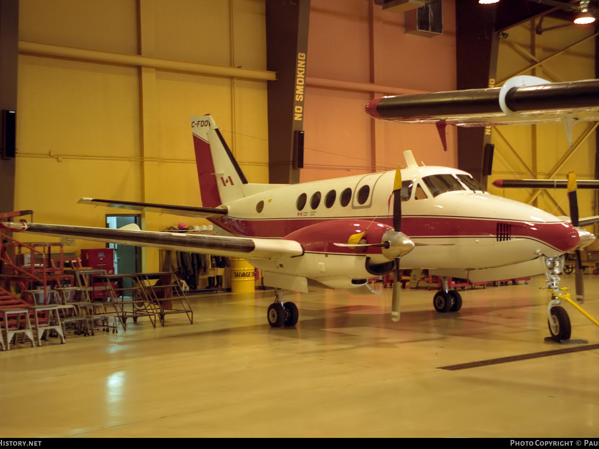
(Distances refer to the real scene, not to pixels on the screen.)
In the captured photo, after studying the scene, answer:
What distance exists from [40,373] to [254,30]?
1498cm

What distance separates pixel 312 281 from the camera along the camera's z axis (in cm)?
1001

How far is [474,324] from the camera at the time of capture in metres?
10.6

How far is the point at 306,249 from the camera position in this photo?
9.54 meters

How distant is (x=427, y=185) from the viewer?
1007 centimetres

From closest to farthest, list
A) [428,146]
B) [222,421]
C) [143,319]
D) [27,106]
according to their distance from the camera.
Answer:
1. [222,421]
2. [143,319]
3. [27,106]
4. [428,146]

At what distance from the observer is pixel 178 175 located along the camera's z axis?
1809 cm

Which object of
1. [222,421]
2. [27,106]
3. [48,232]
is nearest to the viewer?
[222,421]

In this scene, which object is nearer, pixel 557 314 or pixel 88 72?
pixel 557 314

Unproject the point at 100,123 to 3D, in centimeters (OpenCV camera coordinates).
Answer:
(-576, -293, 1692)

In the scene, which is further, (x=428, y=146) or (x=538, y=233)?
(x=428, y=146)

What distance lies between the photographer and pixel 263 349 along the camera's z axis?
28.2ft

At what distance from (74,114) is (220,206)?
5637 millimetres

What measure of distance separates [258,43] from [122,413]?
16.3m

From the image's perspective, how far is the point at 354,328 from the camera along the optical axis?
1049cm

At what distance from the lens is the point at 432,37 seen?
926 inches

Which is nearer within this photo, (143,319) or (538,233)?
(538,233)

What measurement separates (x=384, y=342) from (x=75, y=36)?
12976 millimetres

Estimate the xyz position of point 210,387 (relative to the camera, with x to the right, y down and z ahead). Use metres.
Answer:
(-0.97, 1.77, 6.32)

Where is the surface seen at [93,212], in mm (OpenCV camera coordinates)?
(-5886, -335, 16723)

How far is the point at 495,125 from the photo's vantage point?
5.40 metres

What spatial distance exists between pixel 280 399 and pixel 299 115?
14.0 metres

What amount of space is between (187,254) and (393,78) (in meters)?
10.9
